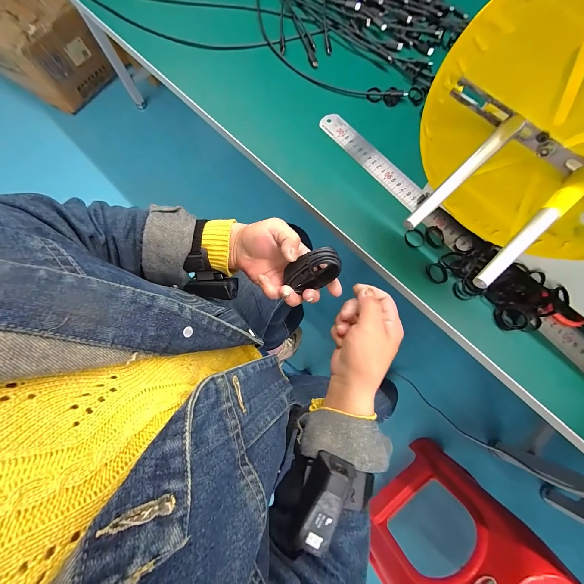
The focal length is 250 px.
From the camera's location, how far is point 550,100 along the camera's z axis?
0.163 meters

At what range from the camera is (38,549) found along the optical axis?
4.00 inches

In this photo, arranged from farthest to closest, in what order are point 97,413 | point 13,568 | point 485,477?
point 485,477 > point 97,413 > point 13,568

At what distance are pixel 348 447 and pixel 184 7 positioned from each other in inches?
31.01

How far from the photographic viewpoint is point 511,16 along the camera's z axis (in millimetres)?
151

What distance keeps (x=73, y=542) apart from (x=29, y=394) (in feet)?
0.223

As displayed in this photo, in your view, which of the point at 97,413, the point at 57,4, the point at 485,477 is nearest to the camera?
the point at 97,413

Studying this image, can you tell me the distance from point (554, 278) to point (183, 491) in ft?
1.334

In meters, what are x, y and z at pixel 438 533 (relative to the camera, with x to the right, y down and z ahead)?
(0.522, 0.859, 0.905)

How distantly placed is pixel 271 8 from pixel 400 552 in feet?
4.078

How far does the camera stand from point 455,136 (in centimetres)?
22.2

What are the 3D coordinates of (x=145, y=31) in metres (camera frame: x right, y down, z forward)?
(-0.272, -0.484, 0.472)

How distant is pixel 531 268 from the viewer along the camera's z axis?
30.2 cm

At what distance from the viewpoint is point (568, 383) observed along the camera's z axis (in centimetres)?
31.0

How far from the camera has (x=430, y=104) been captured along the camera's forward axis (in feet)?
0.714

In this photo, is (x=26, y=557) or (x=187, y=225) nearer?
(x=26, y=557)

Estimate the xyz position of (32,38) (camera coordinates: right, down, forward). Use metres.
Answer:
(-1.226, -1.195, 1.202)

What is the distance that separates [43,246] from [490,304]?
43.5 cm

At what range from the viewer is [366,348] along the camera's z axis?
233 millimetres

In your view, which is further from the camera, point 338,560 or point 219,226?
point 219,226

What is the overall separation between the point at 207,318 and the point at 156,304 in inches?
1.77

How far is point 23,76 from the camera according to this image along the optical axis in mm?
1317

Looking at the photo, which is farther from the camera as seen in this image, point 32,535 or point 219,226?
point 219,226
